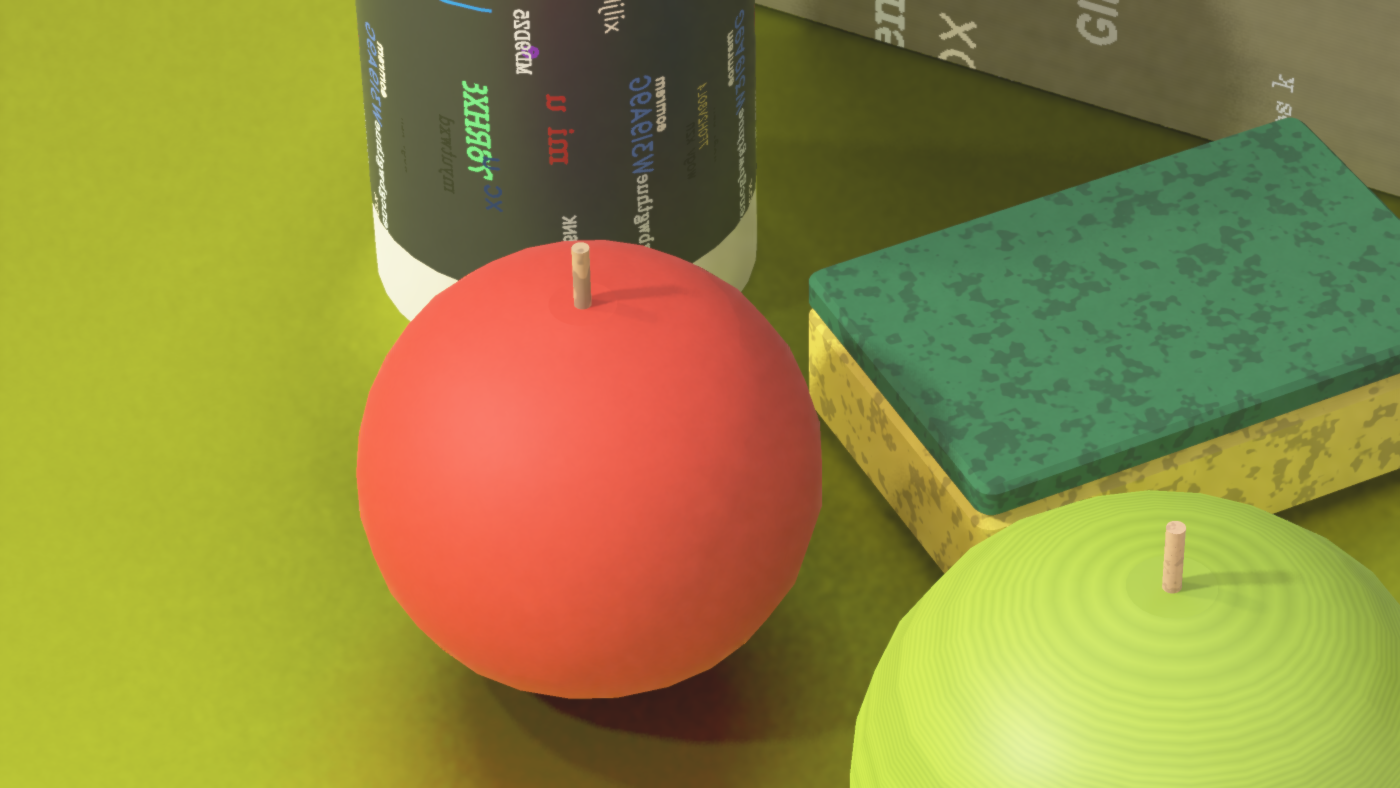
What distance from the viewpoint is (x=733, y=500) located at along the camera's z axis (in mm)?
635

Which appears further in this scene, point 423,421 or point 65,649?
point 65,649

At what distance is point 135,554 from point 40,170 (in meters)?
0.100

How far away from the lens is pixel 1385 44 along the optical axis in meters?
0.739

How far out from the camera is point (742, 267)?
29.09 inches

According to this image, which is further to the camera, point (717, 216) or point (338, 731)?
point (717, 216)

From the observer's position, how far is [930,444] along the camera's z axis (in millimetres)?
676

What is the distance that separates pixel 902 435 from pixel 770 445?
0.049 m

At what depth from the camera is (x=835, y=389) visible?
705 millimetres

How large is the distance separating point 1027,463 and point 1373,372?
59 mm

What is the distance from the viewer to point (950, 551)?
68.1 cm

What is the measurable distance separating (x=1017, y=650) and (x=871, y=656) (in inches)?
4.06

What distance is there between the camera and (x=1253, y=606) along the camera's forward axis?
1.885 feet

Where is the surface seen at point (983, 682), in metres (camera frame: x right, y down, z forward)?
(0.036, 0.037, 0.574)

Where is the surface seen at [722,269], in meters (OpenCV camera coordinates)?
(0.004, -0.020, 0.731)

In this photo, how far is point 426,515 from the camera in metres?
0.637

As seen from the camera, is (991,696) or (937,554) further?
(937,554)
